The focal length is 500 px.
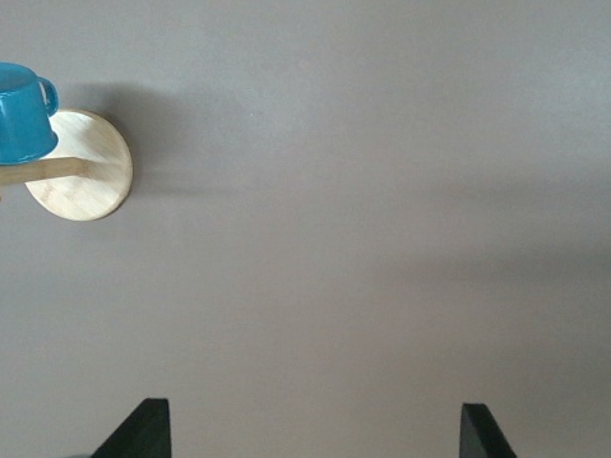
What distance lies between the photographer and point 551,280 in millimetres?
581

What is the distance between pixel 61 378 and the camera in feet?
2.212

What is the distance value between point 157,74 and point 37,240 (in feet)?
0.845

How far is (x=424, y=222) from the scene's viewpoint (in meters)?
0.585

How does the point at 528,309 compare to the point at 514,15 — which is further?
the point at 528,309

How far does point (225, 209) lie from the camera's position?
0.607 metres

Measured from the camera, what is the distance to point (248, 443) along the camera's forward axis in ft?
2.180

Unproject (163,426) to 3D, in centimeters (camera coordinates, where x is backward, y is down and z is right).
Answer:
(-15.0, 5.9, -4.2)

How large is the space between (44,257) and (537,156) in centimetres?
61.5

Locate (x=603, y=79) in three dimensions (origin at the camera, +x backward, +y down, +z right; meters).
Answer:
(-0.533, -0.169, 0.337)

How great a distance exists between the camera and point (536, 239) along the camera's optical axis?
1.882 ft

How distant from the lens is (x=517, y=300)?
0.590m

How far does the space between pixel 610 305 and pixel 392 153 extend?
331 mm

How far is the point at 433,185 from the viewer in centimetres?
57.5

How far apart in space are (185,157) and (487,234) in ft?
1.220

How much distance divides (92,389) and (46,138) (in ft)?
1.156

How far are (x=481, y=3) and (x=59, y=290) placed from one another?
2.010 ft

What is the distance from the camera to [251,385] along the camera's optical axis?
0.648m

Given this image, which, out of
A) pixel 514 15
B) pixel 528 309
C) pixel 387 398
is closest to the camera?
pixel 514 15

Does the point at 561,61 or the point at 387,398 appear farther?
the point at 387,398

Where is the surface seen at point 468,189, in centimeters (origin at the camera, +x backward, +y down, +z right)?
(-57.2, -4.7, 19.3)

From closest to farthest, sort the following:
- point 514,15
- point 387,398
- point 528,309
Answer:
point 514,15
point 528,309
point 387,398
